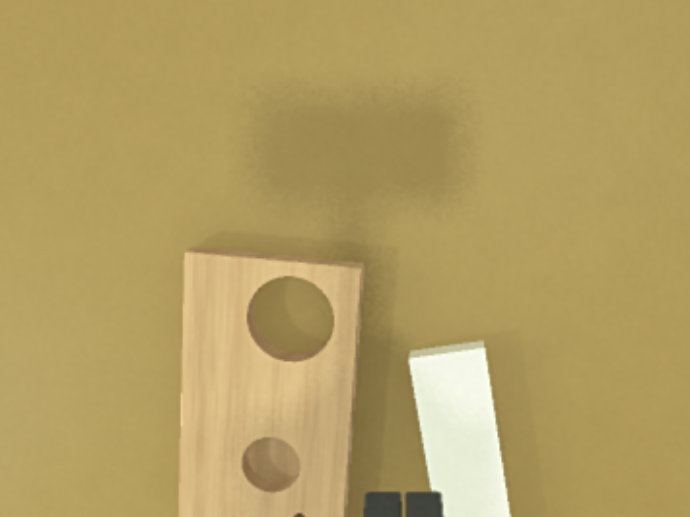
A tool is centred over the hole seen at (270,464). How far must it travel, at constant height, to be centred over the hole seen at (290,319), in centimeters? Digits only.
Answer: 7
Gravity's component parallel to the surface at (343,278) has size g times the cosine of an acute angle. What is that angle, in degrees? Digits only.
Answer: 90
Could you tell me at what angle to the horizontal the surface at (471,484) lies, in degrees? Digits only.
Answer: 0
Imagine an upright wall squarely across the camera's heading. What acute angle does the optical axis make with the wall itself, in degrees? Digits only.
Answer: 13
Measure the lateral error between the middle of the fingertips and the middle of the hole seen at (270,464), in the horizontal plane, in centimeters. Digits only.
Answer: 10
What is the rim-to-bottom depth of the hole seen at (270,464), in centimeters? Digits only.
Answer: 1
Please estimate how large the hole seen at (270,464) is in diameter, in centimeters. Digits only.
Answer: 3
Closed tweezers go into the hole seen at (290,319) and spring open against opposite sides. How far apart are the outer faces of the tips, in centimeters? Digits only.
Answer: 4
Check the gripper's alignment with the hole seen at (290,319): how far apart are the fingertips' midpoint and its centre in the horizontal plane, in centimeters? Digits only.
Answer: 6
